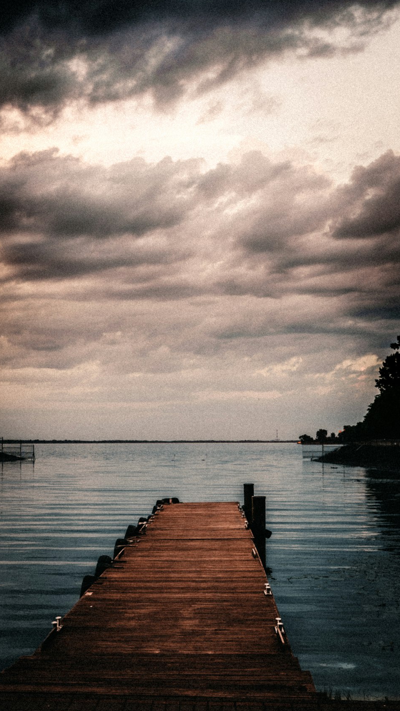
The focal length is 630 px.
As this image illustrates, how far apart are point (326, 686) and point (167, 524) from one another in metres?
11.3

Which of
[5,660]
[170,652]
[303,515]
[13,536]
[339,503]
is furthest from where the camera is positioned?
[339,503]

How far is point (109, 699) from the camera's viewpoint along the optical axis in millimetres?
5780

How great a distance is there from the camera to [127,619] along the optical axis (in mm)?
9749

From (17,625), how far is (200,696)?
1029 cm

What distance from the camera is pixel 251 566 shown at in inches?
557

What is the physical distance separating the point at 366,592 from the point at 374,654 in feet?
16.2

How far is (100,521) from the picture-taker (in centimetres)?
3343

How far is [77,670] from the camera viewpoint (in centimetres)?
720

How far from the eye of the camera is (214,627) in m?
9.34

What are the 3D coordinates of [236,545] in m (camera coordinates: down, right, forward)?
(5.16, 0.99, 17.19)

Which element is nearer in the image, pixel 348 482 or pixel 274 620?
pixel 274 620

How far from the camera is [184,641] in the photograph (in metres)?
8.68

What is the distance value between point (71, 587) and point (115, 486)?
132 ft

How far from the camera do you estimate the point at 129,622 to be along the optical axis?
31.5 feet

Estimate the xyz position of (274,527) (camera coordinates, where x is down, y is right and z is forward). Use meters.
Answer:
(8.71, 3.73, 32.12)

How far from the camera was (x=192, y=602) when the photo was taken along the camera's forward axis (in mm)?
10873

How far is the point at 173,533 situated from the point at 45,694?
45.6 ft

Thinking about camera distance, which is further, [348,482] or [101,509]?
[348,482]

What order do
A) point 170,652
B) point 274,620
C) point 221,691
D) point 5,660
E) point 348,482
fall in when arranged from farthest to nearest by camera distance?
point 348,482
point 5,660
point 274,620
point 170,652
point 221,691

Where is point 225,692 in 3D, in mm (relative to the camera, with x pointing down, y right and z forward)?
(3249, 242, 6113)

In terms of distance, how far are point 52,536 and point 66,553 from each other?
3.96 m

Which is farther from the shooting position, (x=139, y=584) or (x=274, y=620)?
(x=139, y=584)
